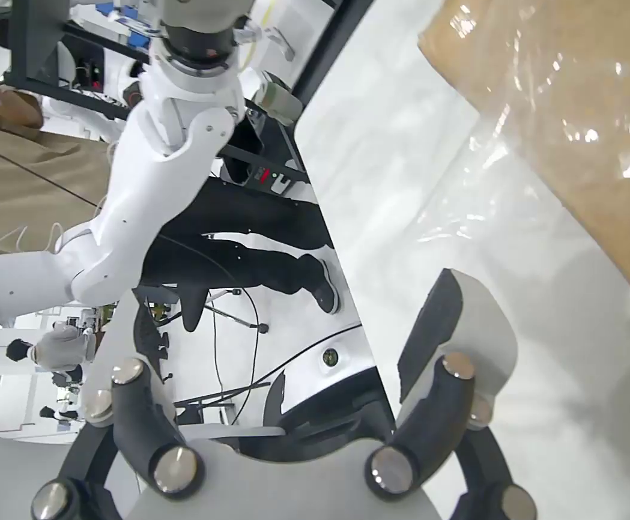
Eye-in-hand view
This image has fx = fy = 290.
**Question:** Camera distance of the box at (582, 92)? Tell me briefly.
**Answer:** Maybe 9.3 cm.

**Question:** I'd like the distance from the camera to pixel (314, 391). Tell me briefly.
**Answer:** 76.3 cm.

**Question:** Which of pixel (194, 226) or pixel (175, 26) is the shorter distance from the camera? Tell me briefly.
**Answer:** It's pixel (175, 26).

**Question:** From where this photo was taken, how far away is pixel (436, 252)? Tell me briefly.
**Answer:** Estimated at 30.7 cm.

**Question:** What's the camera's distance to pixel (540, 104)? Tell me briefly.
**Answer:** Roughly 10.4 cm.

